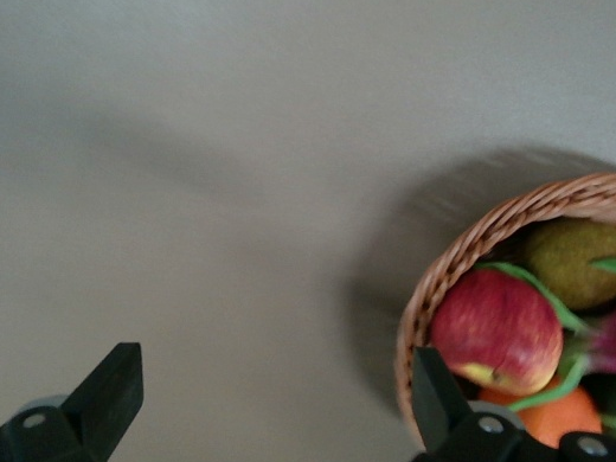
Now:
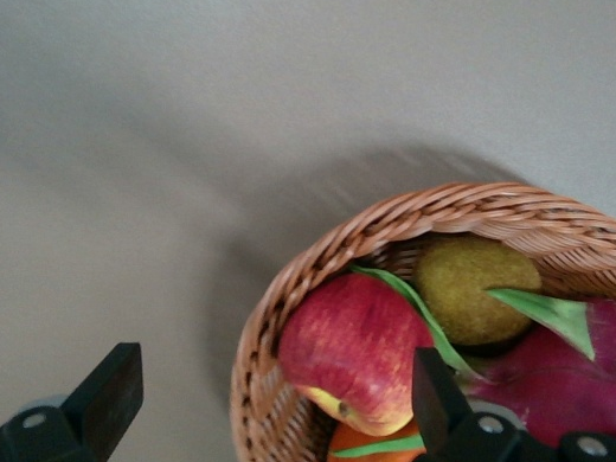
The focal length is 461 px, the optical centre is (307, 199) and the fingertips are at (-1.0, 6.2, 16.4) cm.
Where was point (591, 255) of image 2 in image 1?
out of view
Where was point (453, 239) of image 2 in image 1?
[550, 225]
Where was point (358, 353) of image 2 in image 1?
[505, 333]
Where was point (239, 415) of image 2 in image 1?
[406, 396]
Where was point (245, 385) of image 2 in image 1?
[407, 373]
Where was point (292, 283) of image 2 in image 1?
[432, 287]
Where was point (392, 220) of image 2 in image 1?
[505, 223]
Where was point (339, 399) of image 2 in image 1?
[492, 370]
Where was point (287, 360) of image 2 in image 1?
[445, 347]
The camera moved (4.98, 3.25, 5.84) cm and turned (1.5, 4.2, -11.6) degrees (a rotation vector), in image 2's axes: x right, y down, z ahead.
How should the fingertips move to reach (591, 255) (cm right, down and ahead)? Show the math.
In image 1: out of view, so can't triangulate
Depth by eye ≈ 23.0 cm
Right of the camera ≈ 14.4 cm
Down from the camera ≈ 2.8 cm
From the fingertips = (right, down, depth) - fingertips = (14.4, 2.8, 23.0) - (-1.0, 6.2, 16.4) = (15.4, -3.4, 6.6) cm
Between the fingers? no
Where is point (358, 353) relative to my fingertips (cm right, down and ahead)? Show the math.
In image 1: (505, 333)
Lens distortion: small
Corrected for the turn = (505, 333) rotated by (-1.5, -4.2, 11.6) degrees = (437, 376)
Disparity in x = 437 - 358 = 79 px
Pixels from centre = 437 - 307 = 130 px
Depth = (focal length * move right - pixels from centre * move ahead) / disparity = (461 * 4.98 - 130 * 5.84) / 79 = (2295.78 - 759.2) / 79 = 1536.58 / 79 = 19.5 cm
Right of the camera = (x - centre x) * depth / focal length = (358 - 307) * 19.5 / 461 = 2.2 cm
Down from the camera = (y - centre y) * depth / focal length = (353 - 199) * 19.5 / 461 = 6.5 cm
From the fingertips = (right, down, depth) - fingertips = (2.2, 6.5, 19.5) - (-1.0, 6.2, 16.4) = (3.2, 0.3, 3.1) cm
Between the fingers? no
